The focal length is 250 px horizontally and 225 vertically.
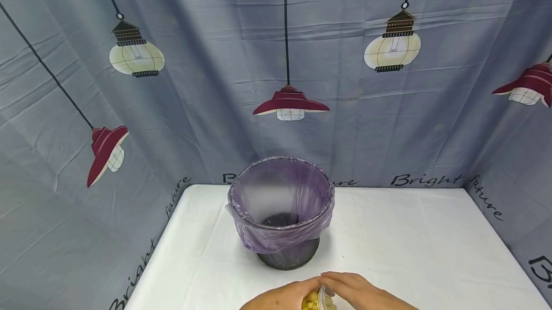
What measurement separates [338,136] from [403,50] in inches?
11.10

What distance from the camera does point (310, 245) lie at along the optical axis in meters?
0.660

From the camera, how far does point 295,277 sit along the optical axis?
67.0 cm

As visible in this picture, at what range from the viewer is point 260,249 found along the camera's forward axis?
589mm

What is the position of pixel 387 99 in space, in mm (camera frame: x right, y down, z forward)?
(287, -158, 631)

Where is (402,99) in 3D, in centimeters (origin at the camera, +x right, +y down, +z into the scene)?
(32.4, -15.8, 62.8)

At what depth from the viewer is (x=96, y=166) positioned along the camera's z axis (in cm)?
50.8

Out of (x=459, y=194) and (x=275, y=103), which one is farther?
(x=459, y=194)

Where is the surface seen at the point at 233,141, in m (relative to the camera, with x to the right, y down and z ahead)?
(-0.133, -0.045, 0.772)

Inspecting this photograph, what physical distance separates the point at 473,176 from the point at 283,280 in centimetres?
73.8

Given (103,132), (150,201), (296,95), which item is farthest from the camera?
(150,201)

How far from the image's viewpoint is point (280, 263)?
67.5 centimetres

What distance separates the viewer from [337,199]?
2.923 feet

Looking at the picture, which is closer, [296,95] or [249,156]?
[296,95]

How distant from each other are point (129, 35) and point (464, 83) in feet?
2.614

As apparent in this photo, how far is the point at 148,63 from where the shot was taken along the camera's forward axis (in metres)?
0.593

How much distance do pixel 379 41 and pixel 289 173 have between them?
41.7 centimetres

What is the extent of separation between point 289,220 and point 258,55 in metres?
0.515

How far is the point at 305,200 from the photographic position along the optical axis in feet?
2.230

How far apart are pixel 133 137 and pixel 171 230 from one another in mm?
355

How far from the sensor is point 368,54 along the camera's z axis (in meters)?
0.551

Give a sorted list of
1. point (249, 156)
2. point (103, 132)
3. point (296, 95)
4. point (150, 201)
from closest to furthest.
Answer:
point (103, 132)
point (296, 95)
point (150, 201)
point (249, 156)

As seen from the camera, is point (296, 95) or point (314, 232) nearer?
point (314, 232)
